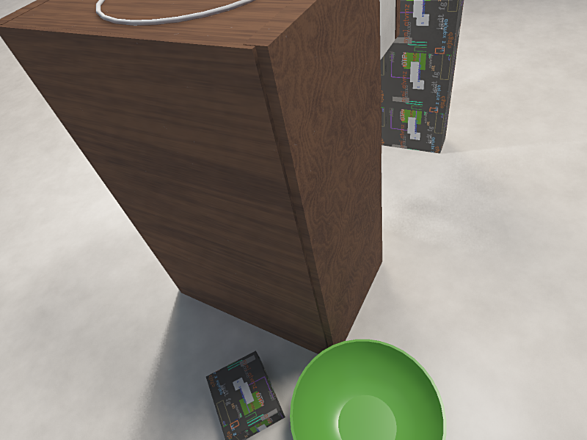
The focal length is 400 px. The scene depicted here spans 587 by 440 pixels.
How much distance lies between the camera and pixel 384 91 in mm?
743

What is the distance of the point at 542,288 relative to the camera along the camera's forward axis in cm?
57.1

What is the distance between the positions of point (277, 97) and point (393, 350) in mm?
362

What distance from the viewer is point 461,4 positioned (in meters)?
0.614

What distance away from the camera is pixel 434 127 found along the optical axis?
2.471 feet

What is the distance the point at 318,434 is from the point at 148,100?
0.411 meters

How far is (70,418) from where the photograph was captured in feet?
1.843

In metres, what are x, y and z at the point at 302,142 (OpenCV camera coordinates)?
(0.007, -0.058, 0.299)

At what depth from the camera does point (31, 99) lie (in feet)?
4.204

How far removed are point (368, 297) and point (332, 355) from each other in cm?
13.0

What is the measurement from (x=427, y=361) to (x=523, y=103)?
0.622 m

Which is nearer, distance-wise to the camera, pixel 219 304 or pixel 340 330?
pixel 340 330

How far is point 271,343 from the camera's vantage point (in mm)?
585

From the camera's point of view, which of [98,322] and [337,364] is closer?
[337,364]

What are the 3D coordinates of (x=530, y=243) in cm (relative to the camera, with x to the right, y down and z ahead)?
(36.7, 3.7, 62.3)

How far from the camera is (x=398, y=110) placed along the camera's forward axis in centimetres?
76.0

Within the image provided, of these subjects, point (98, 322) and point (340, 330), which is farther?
point (98, 322)
